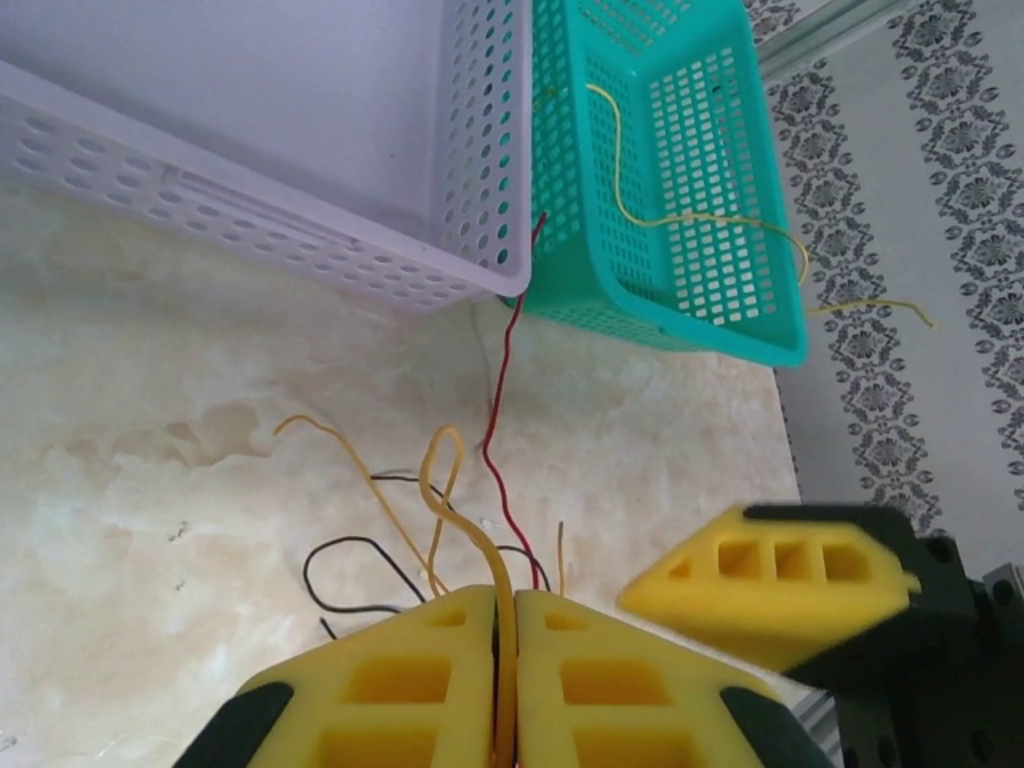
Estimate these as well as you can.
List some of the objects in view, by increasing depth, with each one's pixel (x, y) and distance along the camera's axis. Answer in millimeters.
- white plastic basket: [380, 149], 371 mm
- teal plastic basket: [684, 79], 576 mm

